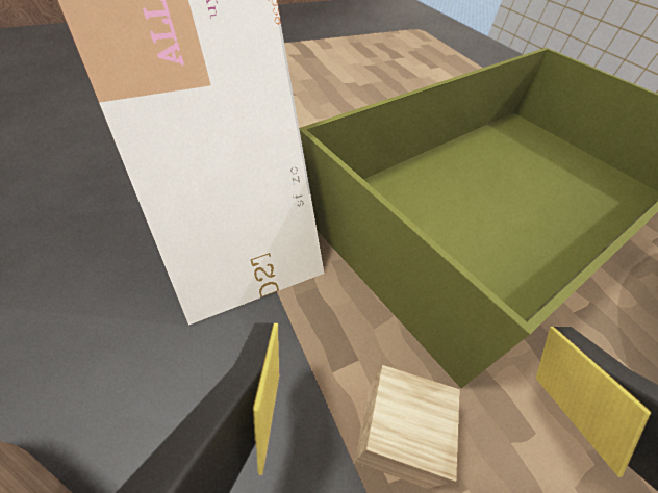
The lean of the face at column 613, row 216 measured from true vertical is 90 deg.
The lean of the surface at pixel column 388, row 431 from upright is 90 deg.
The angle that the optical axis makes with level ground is 51 deg.
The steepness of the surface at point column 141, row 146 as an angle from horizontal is 62 deg.
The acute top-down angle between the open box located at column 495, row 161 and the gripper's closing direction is 36 deg.
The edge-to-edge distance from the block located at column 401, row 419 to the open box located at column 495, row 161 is 17 mm.
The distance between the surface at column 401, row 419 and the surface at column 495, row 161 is 225 mm.
